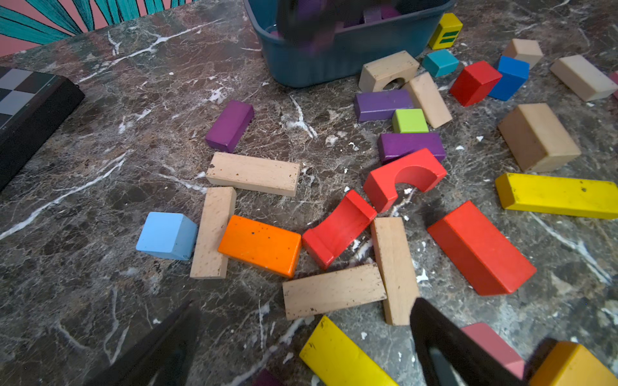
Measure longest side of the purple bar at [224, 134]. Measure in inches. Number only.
2.4
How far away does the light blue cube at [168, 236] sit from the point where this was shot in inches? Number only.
6.6
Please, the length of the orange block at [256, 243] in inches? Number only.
2.4
